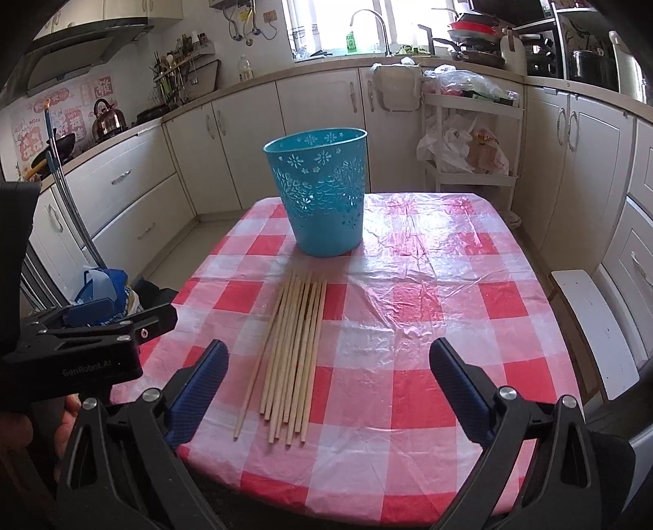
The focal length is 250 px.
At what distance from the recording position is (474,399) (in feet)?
0.230

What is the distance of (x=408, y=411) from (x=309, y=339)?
122 mm

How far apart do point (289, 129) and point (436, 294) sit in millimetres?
1069

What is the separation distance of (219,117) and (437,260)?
1.257 metres

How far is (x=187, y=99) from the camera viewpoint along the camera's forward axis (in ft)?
4.082

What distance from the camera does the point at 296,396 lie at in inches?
7.93

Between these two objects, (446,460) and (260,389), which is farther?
(260,389)

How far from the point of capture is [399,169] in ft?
3.452

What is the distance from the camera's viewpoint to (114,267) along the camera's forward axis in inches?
34.87

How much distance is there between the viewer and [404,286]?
290mm

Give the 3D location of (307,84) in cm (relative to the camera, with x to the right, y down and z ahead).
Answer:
(-9.1, -81.8, 86.3)

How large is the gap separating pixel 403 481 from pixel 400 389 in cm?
8.2

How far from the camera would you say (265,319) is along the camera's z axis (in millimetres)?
280

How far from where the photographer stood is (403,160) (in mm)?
1014

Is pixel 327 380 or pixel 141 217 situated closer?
pixel 327 380

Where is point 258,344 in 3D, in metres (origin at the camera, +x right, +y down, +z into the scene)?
(-0.074, 0.076, 0.253)
